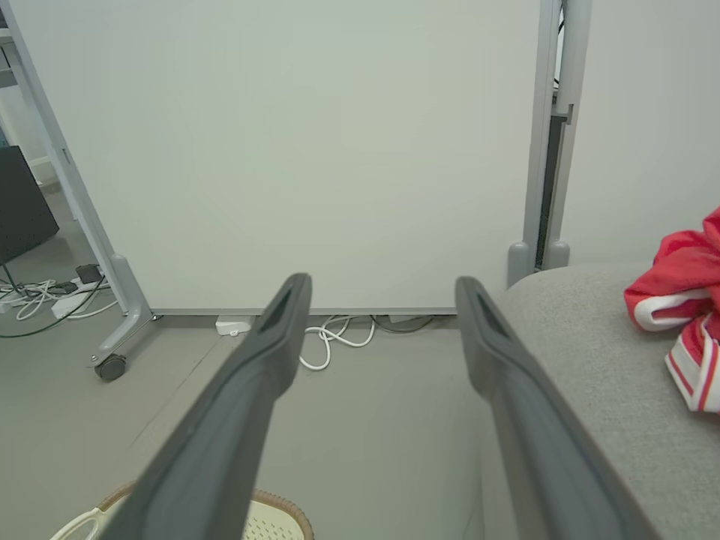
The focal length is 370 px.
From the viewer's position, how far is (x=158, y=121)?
746 mm

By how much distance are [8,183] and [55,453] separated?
63.51 inches

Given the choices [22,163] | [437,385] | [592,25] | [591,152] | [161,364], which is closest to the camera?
[592,25]

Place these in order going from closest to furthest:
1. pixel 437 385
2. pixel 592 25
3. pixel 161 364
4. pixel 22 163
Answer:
pixel 592 25 → pixel 437 385 → pixel 161 364 → pixel 22 163

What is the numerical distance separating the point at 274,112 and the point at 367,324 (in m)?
0.541

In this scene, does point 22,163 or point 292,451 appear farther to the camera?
point 22,163

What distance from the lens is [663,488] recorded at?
196 millimetres

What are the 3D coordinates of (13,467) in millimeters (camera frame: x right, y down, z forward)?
(-668, 381, 709)

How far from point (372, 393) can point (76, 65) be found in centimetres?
87.5

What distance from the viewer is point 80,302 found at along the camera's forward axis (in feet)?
4.031

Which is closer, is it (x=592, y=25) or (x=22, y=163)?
(x=592, y=25)

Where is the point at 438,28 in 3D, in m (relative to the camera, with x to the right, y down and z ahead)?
(0.126, -0.392, 0.576)

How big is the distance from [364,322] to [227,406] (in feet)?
2.958

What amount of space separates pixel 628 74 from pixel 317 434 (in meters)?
0.824

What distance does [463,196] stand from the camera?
707 mm

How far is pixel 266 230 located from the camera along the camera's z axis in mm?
829

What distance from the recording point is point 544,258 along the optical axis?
74.2 cm

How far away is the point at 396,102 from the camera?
64.4 centimetres

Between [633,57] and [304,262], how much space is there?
72.1 cm

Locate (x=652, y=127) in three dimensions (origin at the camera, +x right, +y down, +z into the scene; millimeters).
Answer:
(499, -244, 575)

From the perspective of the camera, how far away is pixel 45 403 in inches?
33.66

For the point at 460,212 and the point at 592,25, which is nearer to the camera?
the point at 592,25

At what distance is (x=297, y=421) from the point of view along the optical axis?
0.725 m
